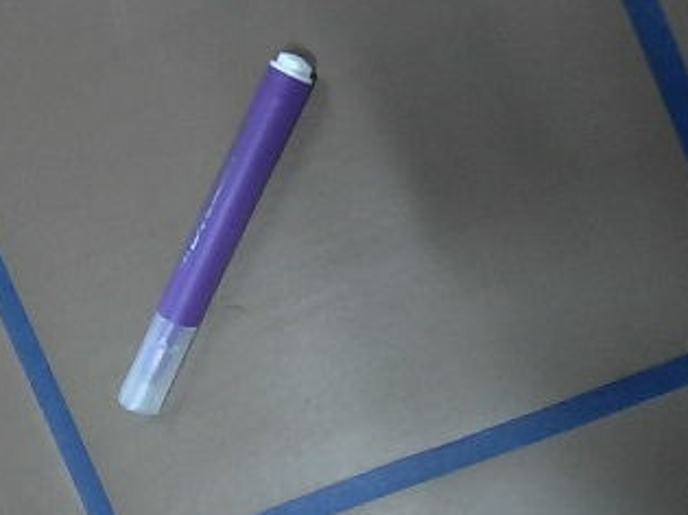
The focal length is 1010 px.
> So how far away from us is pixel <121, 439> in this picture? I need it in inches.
around 14.3 in
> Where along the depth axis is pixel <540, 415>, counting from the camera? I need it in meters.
around 0.336 m
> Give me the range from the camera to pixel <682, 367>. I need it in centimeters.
around 32.7 cm
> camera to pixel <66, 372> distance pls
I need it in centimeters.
around 36.5 cm
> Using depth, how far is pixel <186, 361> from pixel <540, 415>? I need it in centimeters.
around 12.4 cm
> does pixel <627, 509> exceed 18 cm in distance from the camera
yes
